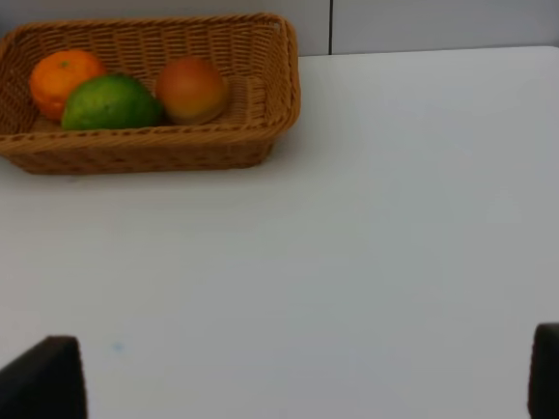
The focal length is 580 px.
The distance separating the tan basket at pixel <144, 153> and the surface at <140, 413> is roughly 214 mm.
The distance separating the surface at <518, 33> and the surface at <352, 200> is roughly 294 mm.
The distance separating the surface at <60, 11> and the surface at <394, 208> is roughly 391 mm.
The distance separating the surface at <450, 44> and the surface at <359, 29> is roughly 102 mm.
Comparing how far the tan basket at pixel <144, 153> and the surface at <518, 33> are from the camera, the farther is the surface at <518, 33>.
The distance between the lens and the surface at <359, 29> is 618 mm.
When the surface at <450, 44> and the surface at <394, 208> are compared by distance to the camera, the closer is the surface at <394, 208>.
